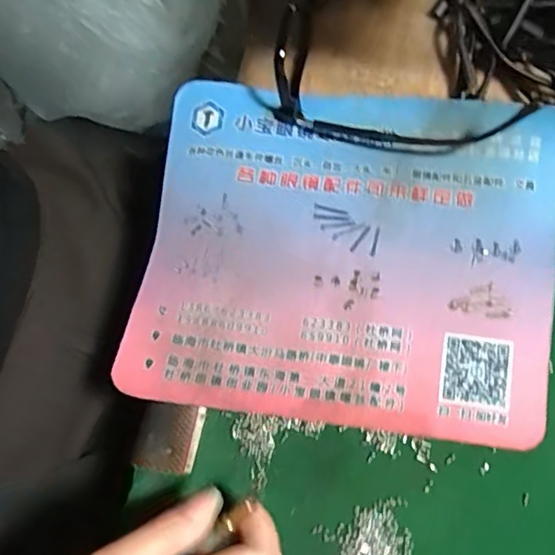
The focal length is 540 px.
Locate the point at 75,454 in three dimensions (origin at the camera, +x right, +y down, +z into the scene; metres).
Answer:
(-0.138, 0.124, 0.395)

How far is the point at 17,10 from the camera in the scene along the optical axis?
2.336 feet

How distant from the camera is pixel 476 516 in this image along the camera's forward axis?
270 millimetres

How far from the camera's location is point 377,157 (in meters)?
0.33

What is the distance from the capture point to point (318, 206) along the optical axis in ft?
1.07

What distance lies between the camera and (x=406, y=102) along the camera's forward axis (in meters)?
0.32

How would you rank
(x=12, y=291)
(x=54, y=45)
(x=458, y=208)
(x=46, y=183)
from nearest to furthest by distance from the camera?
(x=458, y=208) → (x=12, y=291) → (x=46, y=183) → (x=54, y=45)

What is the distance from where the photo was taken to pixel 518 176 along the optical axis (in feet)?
1.00

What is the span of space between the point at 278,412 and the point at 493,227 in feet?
0.54

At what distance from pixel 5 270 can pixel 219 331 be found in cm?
16.9

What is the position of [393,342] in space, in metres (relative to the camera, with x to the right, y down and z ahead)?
(0.066, 0.037, 0.298)

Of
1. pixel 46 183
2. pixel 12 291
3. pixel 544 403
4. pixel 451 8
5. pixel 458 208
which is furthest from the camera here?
pixel 46 183

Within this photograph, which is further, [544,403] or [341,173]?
[341,173]

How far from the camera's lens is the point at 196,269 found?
32.6cm

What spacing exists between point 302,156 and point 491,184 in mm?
114

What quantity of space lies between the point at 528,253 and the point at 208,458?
0.21m

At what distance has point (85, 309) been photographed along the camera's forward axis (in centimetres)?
39.7

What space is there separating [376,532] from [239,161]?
0.747 feet

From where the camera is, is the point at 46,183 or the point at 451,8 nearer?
the point at 451,8

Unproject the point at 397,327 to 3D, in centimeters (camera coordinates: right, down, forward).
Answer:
(6.9, 2.9, 29.9)

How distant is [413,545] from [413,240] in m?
0.17

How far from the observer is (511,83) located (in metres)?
0.32

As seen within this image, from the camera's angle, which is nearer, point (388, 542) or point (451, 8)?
point (388, 542)
